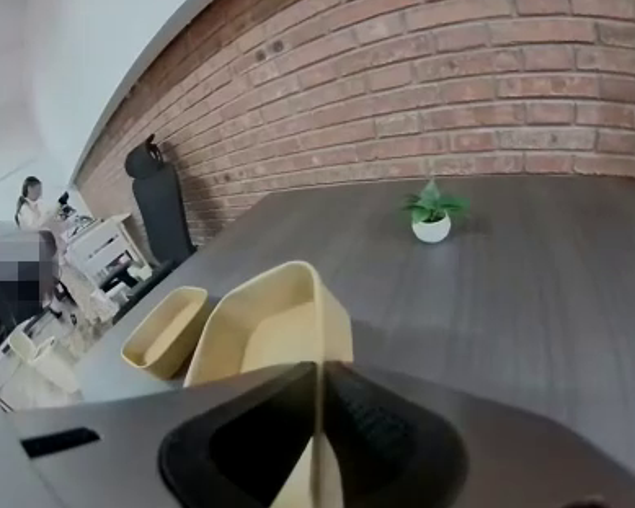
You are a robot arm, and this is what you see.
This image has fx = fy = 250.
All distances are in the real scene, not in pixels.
**Distance from the spot at (185, 301) to the spot at (328, 187)? Round it. Use a full sentence.**
The Euclidean distance from the spot at (328, 187) to the spot at (185, 301) measures 21 in.

**Depth check: which is nearer the camera, the spot at (328, 187) or the spot at (410, 87)? Use a full sentence.**
Between the spot at (328, 187) and the spot at (410, 87), the lens is nearest to the spot at (410, 87).

**I need the actual distance from the spot at (119, 258) to the spot at (116, 95), not the on-screen one. Round it. Use a full sentence.**
In the real scene, the spot at (119, 258) and the spot at (116, 95) are separated by 42 in, point to point.

**I'd like the distance from the camera to the spot at (119, 258). Round it. Use a full sentence.**
The camera's distance to the spot at (119, 258) comes out to 58 in.

**How far away from the viewer does the spot at (472, 123) sit? Round it. Use a full sentence.**
The z-distance from the camera to the spot at (472, 123) is 18 in.

**What depth would a depth sensor at the camera report for the spot at (185, 301)? Round it. Use a full sentence.**
The spot at (185, 301) is at a depth of 17 in.

**How far into the scene is the spot at (116, 95), counting from the camera? Round it. Use a full sentence.**
In this image, the depth of the spot at (116, 95) is roughly 35 in.

